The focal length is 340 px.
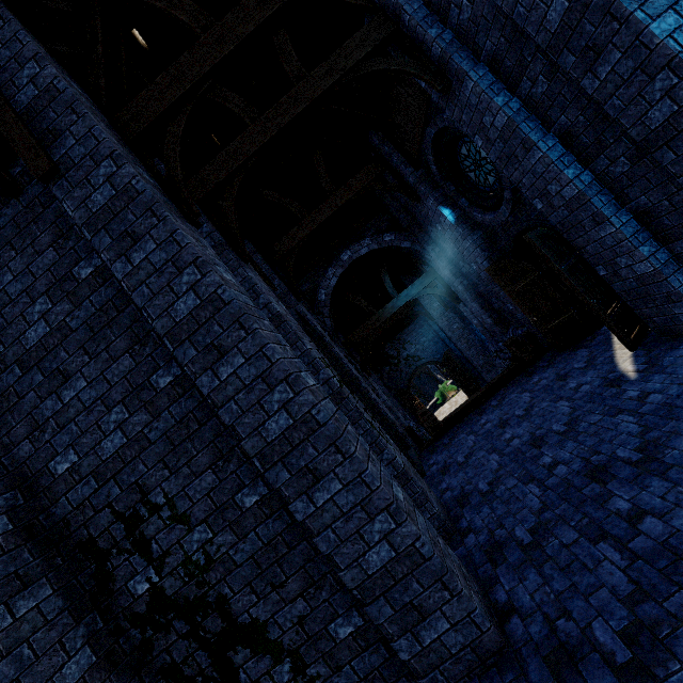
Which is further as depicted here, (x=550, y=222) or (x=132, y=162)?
(x=550, y=222)

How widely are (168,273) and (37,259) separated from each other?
182cm

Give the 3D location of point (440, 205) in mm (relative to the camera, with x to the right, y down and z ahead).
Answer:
(2563, -3533, 8867)

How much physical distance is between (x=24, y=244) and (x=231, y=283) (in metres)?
2.52

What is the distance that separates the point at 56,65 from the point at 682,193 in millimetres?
7447

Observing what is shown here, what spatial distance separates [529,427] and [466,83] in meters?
5.70

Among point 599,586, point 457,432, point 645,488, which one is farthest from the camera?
point 457,432

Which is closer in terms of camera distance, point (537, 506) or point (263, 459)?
point (263, 459)

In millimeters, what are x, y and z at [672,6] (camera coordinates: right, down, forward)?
(2943, -2972, 3033)

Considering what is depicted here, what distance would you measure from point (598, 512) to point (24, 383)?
6.34 m

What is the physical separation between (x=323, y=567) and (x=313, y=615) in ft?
1.57

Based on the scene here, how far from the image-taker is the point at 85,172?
3.57 meters

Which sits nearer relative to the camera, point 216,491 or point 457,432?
point 216,491

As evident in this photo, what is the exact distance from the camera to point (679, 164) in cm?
357

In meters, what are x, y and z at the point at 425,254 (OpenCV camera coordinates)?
(2.95, -3.06, 12.02)

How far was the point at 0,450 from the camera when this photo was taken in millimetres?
3814

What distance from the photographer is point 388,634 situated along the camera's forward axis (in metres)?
3.02

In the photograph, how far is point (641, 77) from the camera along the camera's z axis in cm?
332

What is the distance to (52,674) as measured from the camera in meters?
3.03

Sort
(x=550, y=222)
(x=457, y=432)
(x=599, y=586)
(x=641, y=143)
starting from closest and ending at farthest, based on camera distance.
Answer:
(x=599, y=586)
(x=641, y=143)
(x=550, y=222)
(x=457, y=432)

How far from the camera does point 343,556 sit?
310cm

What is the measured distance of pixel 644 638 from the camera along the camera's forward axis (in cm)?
234

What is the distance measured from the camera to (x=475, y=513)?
4.96m
